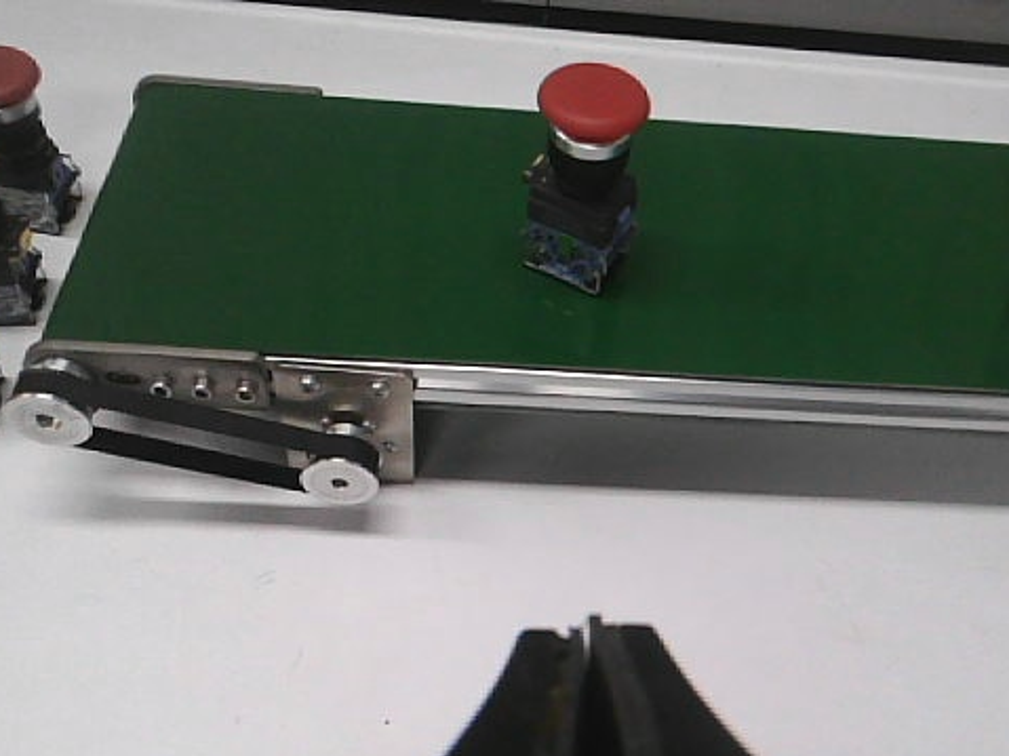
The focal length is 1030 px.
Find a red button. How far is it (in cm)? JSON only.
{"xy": [595, 104], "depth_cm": 34.3}
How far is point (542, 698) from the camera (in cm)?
10.1
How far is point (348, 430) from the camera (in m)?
0.378
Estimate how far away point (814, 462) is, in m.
0.444
